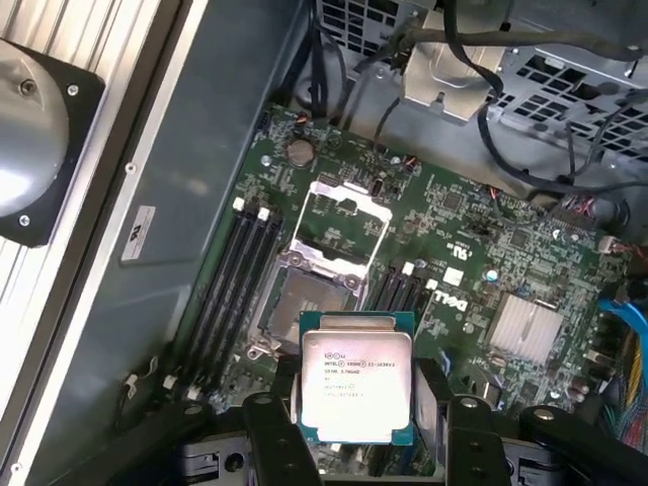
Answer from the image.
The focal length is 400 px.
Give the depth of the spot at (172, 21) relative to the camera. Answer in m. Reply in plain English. The spot at (172, 21) lies at roughly 0.163 m from the camera.
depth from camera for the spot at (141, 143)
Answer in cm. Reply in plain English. The spot at (141, 143) sits 16.7 cm from the camera.
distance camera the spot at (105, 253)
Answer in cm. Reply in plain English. The spot at (105, 253) is at a depth of 16.8 cm.
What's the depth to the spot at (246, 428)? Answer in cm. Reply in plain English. From the viewpoint of this photo, the spot at (246, 428) is 9.8 cm away.
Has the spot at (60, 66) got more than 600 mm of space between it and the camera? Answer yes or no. no
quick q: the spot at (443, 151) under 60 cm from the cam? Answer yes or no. yes
